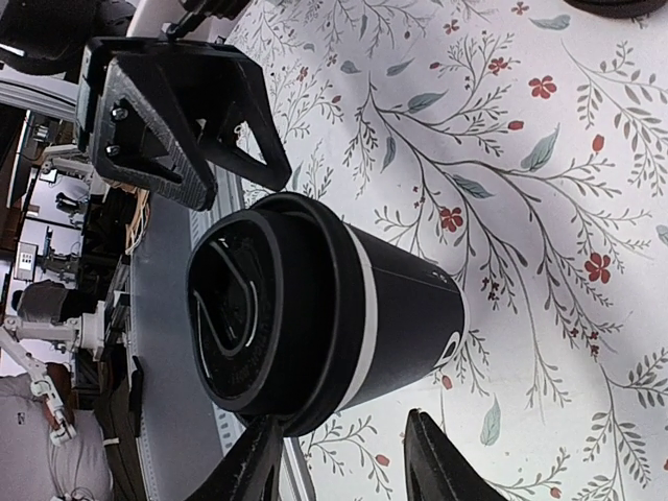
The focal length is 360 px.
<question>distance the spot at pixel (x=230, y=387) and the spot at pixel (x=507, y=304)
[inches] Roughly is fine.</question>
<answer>Just about 5 in.</answer>
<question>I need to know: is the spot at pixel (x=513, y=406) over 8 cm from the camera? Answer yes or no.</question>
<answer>yes</answer>
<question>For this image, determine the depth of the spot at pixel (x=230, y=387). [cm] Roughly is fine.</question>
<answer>11 cm or so.</answer>
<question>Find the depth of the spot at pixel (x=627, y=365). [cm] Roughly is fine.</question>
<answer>The depth is 11 cm.</answer>
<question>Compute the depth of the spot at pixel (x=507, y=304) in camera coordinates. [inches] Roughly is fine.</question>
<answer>The spot at pixel (x=507, y=304) sits about 6 in away.</answer>
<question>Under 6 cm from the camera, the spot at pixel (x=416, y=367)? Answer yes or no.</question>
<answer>no</answer>
